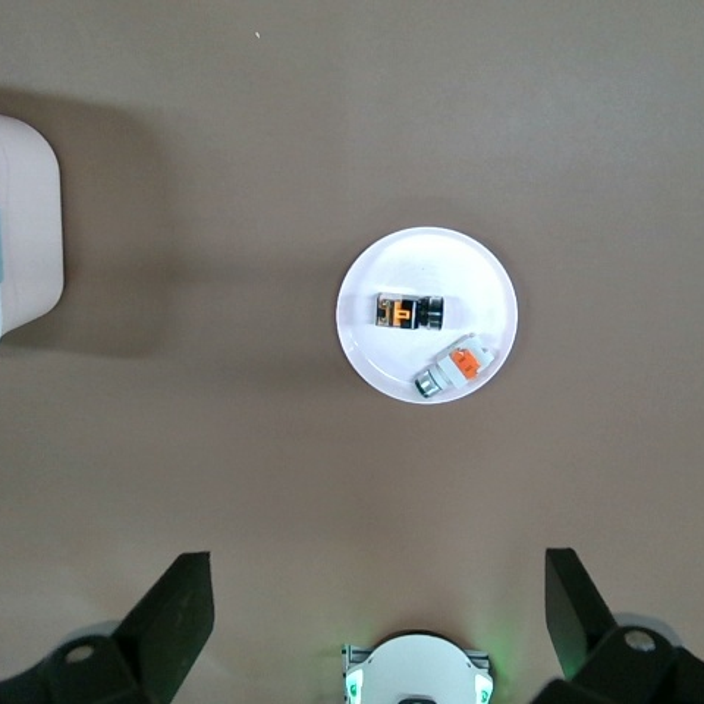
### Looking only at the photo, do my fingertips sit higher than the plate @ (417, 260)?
No.

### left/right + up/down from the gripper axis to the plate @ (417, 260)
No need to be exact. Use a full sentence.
The gripper should go 0.02 metres to the right and 0.11 metres up.

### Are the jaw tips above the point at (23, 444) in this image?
No.

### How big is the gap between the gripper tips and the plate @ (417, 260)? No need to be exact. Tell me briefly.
Measured from the fingertips, the plate is 0.44 metres away.

